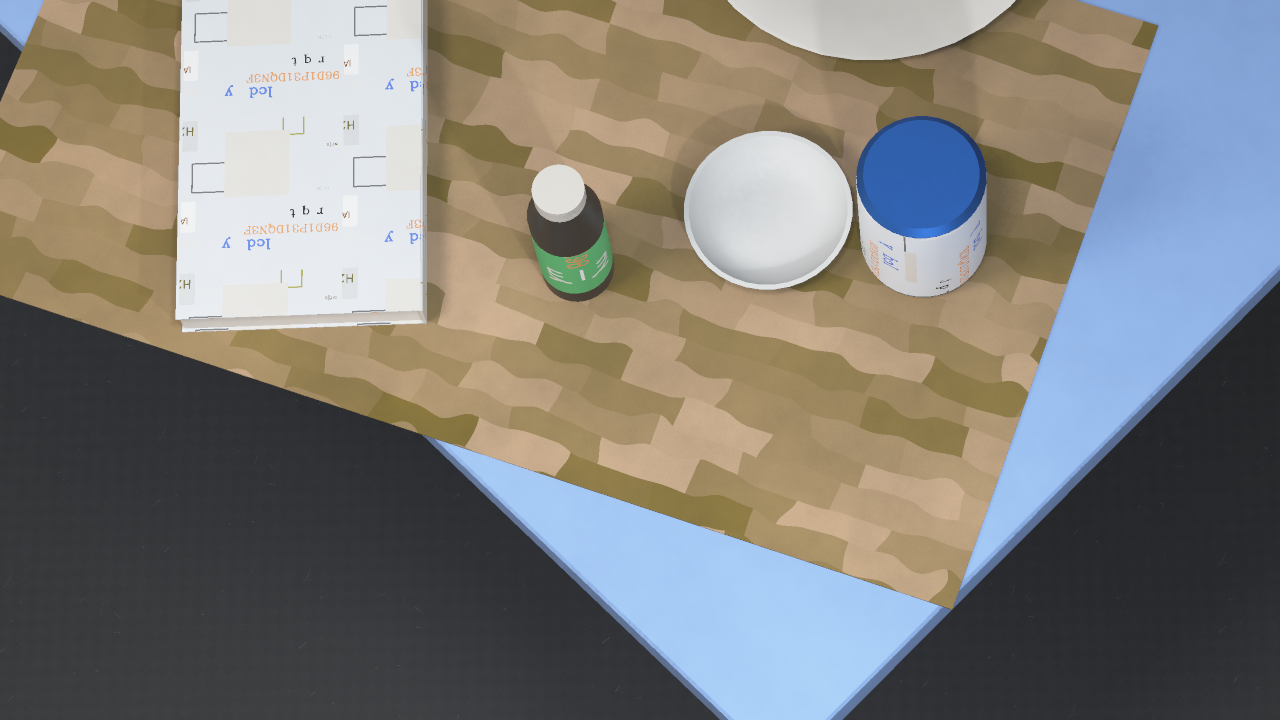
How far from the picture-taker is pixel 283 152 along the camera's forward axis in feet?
8.650

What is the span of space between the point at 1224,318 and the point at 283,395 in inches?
37.26

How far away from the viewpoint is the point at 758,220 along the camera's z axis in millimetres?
2622

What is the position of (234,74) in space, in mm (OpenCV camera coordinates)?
(-243, -171, 2655)

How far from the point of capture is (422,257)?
8.564 ft

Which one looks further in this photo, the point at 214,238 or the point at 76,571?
the point at 76,571

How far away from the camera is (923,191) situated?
2.507m

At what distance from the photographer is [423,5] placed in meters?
2.664

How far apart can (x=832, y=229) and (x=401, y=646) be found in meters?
0.751

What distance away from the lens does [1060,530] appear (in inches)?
127.31

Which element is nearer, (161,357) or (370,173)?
(370,173)

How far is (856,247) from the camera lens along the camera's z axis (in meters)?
2.616

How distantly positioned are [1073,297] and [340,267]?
431mm

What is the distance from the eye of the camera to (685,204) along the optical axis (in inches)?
102.82

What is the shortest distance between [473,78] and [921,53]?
27.0cm

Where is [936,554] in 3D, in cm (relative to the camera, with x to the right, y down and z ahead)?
(17.1, 11.2, 255.4)
